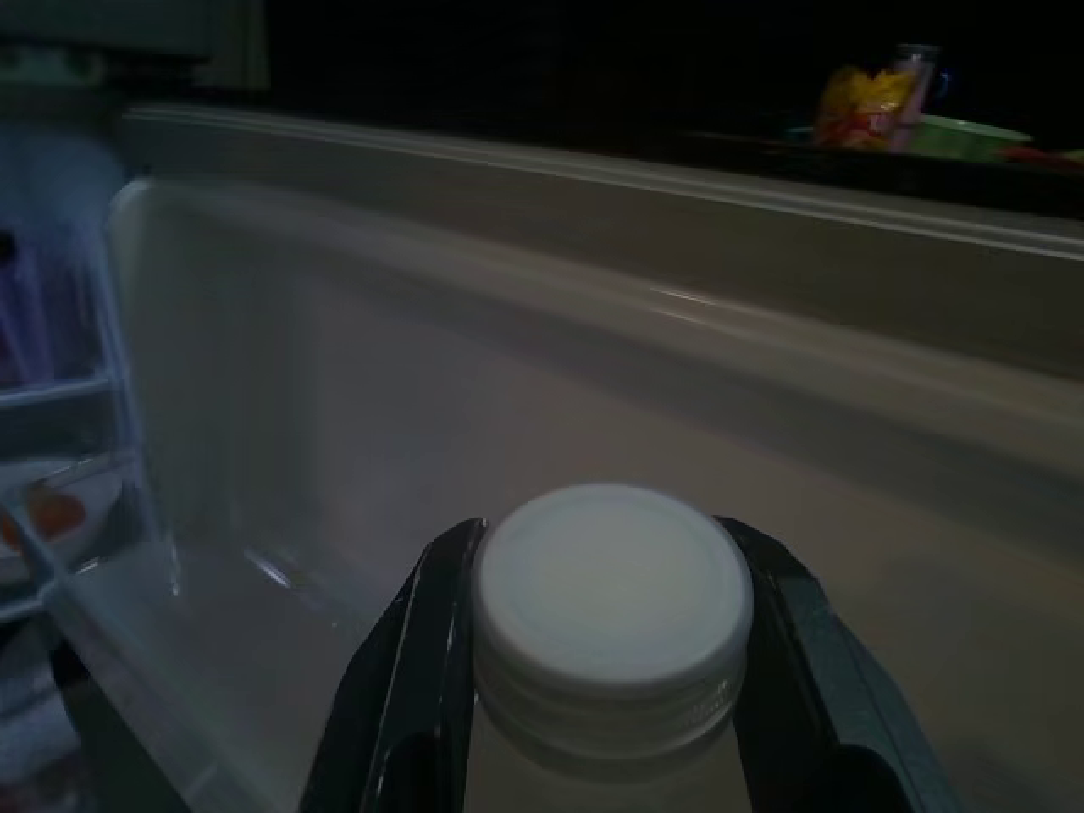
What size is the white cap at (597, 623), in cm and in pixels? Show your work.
Real size ≈ 3.2 cm
Opposite edges: (475, 623), (751, 623)
Size in pixels = 751 - 475 = 276 px
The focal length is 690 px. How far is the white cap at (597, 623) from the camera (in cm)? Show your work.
Depth = focal length · real size / size in pixels = 690 · 3.2 / 276 = 8.0 cm
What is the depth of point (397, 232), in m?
0.221
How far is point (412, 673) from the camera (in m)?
0.072
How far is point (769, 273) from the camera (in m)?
0.145
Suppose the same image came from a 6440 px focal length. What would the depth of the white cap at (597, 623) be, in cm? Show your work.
Depth = focal length · real size / size in pixels = 6440 · 3.2 / 276 = 74.7 cm
